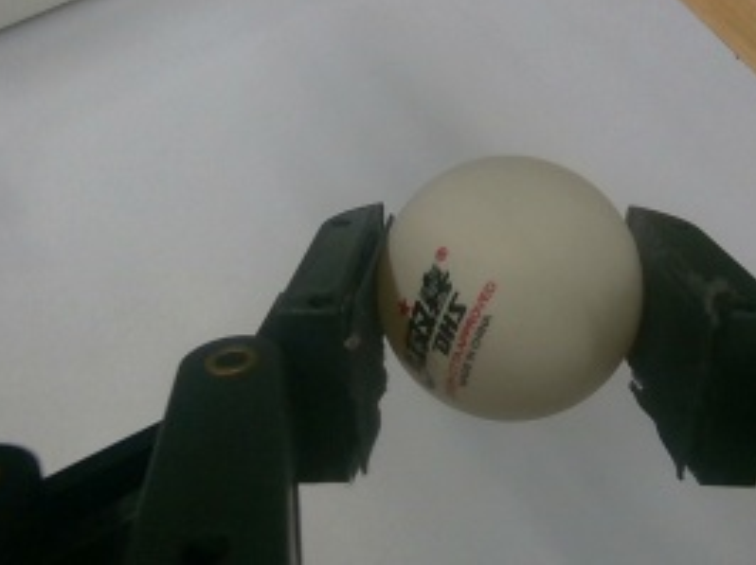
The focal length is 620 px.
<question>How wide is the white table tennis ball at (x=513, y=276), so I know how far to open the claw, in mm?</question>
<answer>I'd say 38 millimeters.</answer>
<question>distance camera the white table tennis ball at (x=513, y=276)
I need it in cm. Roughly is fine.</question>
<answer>Maybe 8 centimeters.</answer>
